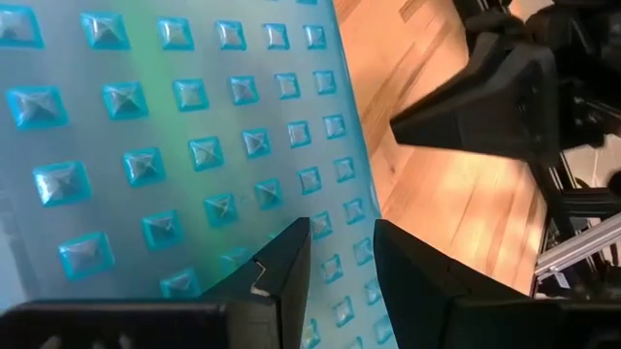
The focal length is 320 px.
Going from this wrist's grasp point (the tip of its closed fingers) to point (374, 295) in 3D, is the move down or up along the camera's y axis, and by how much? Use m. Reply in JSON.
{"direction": "down", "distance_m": 0.033}

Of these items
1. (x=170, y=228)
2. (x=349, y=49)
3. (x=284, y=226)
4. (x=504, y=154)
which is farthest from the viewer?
(x=349, y=49)

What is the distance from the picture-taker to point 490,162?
0.987 feet

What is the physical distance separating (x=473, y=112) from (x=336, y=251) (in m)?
0.099

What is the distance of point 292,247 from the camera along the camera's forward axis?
0.081 metres

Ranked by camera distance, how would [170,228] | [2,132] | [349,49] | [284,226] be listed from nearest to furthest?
[2,132]
[170,228]
[284,226]
[349,49]

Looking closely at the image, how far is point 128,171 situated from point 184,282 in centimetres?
3.5

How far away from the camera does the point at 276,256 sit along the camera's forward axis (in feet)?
0.247

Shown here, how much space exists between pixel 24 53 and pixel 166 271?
0.062m

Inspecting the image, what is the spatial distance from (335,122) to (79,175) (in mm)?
91

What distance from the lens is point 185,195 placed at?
0.302 ft

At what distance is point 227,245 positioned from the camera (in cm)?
9.8

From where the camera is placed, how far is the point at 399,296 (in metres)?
0.081

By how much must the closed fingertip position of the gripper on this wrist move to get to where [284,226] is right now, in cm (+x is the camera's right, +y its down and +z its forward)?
(-2.0, -0.2, 0.3)

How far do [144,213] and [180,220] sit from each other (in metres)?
0.010

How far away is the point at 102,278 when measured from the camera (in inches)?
3.03

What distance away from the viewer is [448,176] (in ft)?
0.831

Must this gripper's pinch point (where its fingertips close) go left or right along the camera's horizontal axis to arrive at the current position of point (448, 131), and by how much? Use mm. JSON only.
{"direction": "right", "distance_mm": 62}

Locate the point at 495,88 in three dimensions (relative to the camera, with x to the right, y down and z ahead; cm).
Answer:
(8.7, -4.3, 14.9)

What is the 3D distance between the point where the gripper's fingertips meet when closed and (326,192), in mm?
22

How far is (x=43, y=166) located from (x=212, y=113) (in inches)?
1.77

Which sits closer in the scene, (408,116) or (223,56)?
(223,56)

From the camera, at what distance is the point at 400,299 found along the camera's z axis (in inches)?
3.17

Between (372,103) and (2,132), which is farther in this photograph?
(372,103)

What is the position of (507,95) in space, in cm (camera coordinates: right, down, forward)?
(9.2, -3.9, 14.7)

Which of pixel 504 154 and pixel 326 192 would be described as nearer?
pixel 326 192

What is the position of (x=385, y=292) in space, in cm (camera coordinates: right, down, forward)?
(2.1, 3.4, 9.1)
